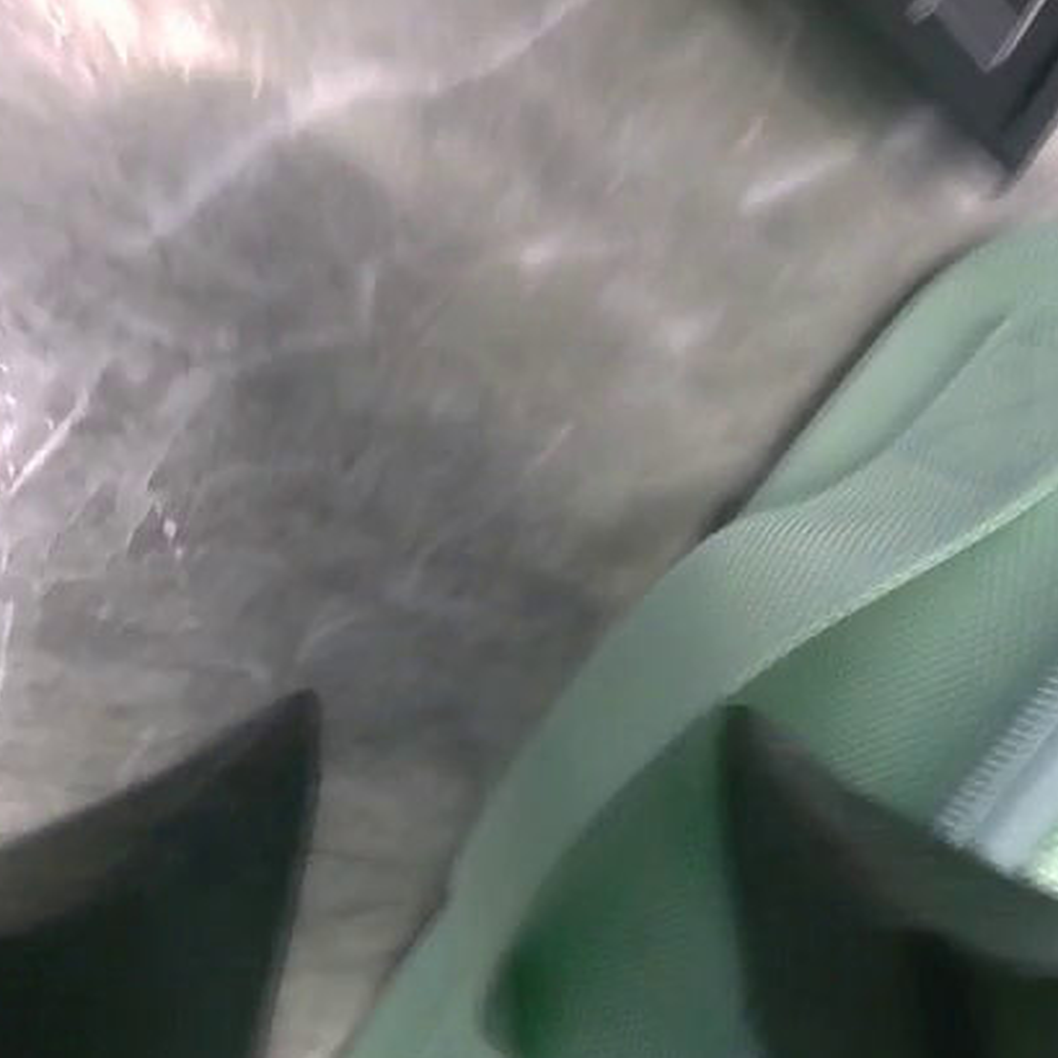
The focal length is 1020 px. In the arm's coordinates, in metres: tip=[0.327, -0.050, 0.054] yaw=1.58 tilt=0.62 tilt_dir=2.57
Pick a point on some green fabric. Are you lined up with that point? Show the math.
Green fabric: pixel (960, 510)
Spot straight below the gripper: (437, 612)
Gap right in the image ≈ 0.059 m
Gap up in the image ≈ 0.032 m
Image right, in the arm's axes = (cos(yaw), sin(yaw)) = (cos(1.58), sin(1.58)) = (-0.009, 1.000)
Image up, in the arm's axes = (-sin(yaw), cos(yaw)) = (-1.000, -0.009)
Move = gap right * image right + gap up * image up = 0.059 * (-0.009, 1.000) + 0.032 * (-1.000, -0.009) = (-0.033, 0.059) m
Goal = tip + move = (0.327, -0.050) + (-0.033, 0.059) = (0.294, 0.009) m
Length of the move = sqrt((-0.033)^2 + 0.059^2) = 0.068 m
Lined up (within 0.02 m)? 0.068 >= 0.02, so no
